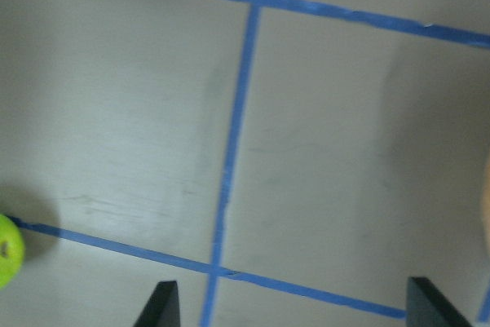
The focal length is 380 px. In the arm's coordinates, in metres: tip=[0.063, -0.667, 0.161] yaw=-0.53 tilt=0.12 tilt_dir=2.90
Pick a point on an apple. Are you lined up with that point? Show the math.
Apple: pixel (11, 241)
Spot straight below the gripper: (300, 191)
Error right in the picture ≈ -0.255 m
Error up in the picture ≈ -0.042 m
Picture right, in the arm's axes = (cos(yaw), sin(yaw)) = (cos(-0.53), sin(-0.53)) = (0.863, -0.506)
Picture up, in the arm's axes = (-sin(yaw), cos(yaw)) = (0.506, 0.863)
Move = error right * picture right + error up * picture up = -0.255 * (0.863, -0.506) + (-0.042) * (0.506, 0.863) = (-0.241, 0.093) m
Target = tip + move = (0.063, -0.667) + (-0.241, 0.093) = (-0.178, -0.574) m
Distance to move = sqrt((-0.241)^2 + 0.093^2) = 0.258 m
Lined up (within 0.02 m)? 0.258 >= 0.02, so no
